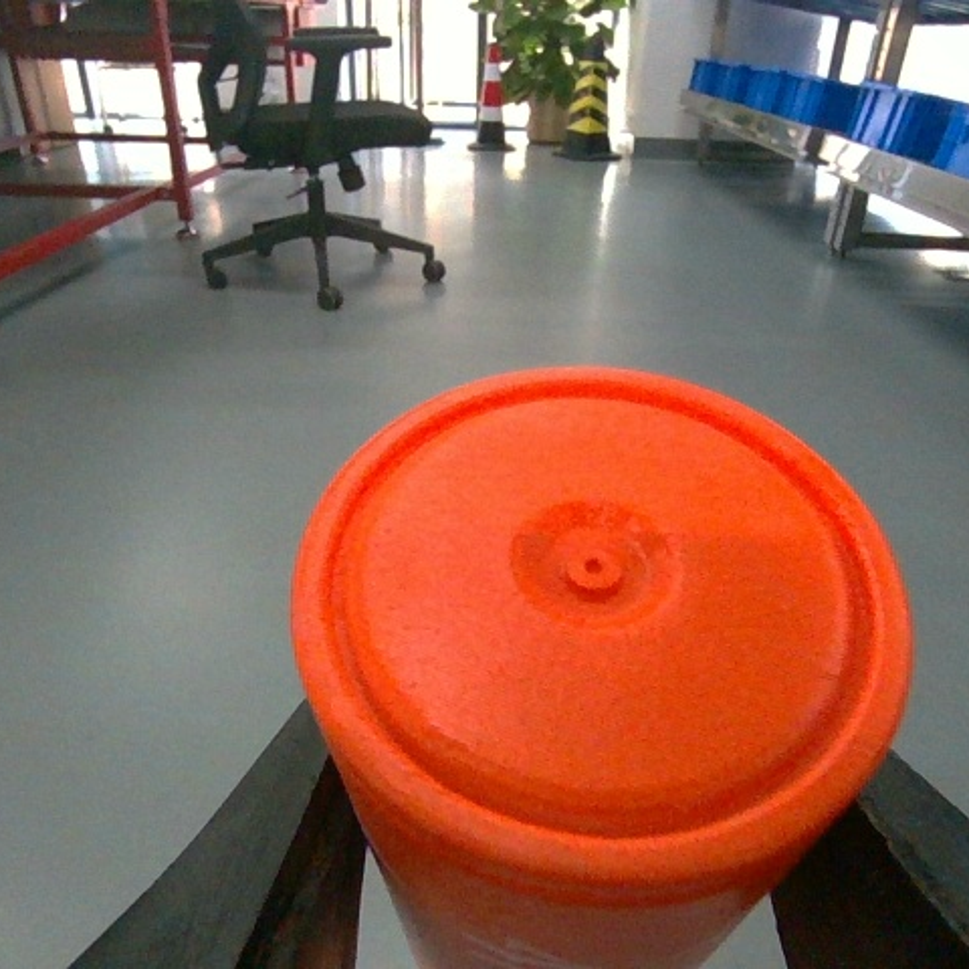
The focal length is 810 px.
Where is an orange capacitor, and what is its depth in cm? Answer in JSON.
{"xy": [606, 624], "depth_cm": 6.3}
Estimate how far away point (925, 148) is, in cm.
194.0
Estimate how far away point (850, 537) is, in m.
0.067
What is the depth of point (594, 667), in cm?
6.2
